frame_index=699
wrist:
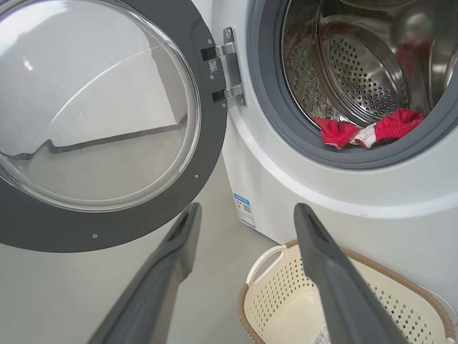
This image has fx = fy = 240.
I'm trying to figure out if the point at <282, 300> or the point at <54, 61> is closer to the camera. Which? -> The point at <54, 61>, it seems.
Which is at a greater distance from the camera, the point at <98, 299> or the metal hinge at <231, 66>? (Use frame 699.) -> The point at <98, 299> is the farther one.
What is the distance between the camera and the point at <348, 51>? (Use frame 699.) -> Looks like 25.7 inches.
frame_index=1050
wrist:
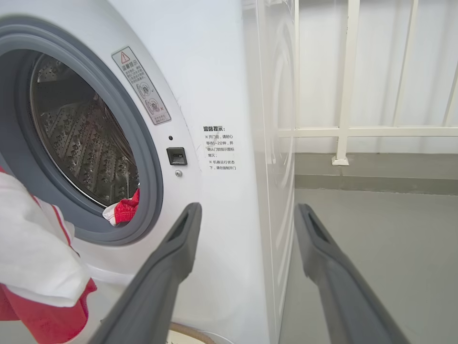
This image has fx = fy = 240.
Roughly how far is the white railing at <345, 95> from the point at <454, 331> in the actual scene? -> Close to 35.8 inches.
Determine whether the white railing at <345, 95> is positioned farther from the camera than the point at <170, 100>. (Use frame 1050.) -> yep
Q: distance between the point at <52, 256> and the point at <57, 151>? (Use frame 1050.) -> Best guess: 20.6 inches.
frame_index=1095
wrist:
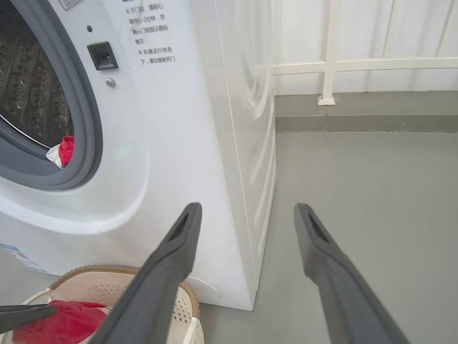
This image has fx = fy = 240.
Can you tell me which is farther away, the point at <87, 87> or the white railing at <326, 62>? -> The white railing at <326, 62> is further away.
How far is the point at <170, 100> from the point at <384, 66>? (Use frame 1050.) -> Close to 44.2 inches.
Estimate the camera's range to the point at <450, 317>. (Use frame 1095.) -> About 14.9 inches.
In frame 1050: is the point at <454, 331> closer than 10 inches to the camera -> nope
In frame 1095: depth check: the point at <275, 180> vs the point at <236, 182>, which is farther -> I think the point at <275, 180>.
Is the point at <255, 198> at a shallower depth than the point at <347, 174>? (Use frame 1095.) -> yep
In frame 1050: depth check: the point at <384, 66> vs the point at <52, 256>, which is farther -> The point at <384, 66> sits farther back.
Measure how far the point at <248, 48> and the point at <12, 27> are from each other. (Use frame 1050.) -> My estimate is 11.4 inches.
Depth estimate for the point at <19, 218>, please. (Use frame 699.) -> Roughly 13.3 inches from the viewpoint.
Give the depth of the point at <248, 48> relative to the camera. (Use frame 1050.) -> That's 8.0 inches.
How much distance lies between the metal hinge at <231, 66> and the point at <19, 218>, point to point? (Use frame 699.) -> That's roughly 17.1 inches.
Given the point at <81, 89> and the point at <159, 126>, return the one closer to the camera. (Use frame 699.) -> The point at <81, 89> is nearer the lens.
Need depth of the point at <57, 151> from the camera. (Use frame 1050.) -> Looks like 23.9 inches.
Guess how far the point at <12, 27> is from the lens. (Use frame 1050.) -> About 11.1 inches from the camera.
